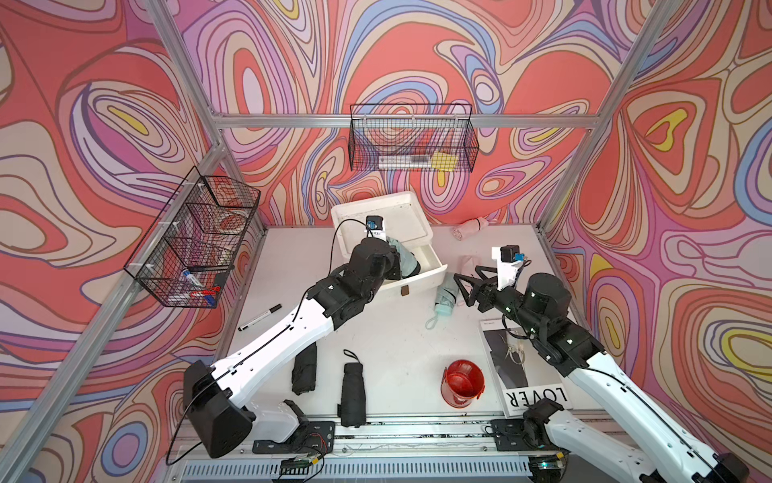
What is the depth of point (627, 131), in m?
0.827
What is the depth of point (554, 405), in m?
0.667
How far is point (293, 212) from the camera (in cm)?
121.3
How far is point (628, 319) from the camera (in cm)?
82.1
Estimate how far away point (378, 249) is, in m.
0.529
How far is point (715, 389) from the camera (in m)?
0.609
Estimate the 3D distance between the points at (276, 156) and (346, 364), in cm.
73.1
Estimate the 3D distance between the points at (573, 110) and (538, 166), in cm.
19.9
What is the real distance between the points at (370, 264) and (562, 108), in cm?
82.9
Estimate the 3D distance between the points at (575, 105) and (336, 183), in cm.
81.9
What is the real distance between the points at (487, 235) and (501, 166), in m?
0.280
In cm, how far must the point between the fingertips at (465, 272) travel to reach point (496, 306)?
11.7
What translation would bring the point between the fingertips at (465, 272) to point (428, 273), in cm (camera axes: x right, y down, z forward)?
-7.3, 1.1, 10.7
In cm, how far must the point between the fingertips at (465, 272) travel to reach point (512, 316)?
15.0
